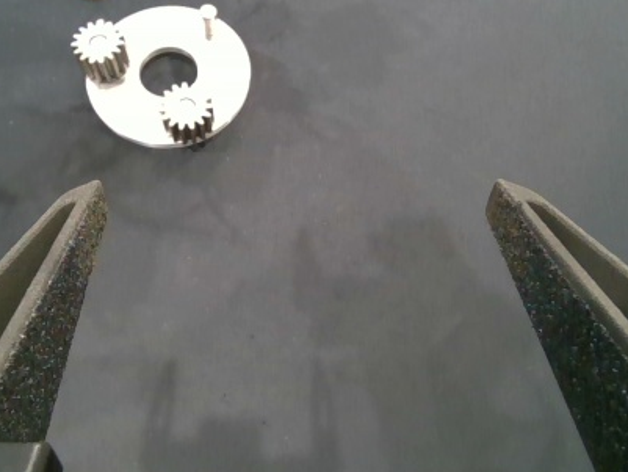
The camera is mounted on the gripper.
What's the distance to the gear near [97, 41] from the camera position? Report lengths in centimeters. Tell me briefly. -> 40.4 cm or so.
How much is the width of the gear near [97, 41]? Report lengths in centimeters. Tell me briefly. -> 4.0 cm, roughly.
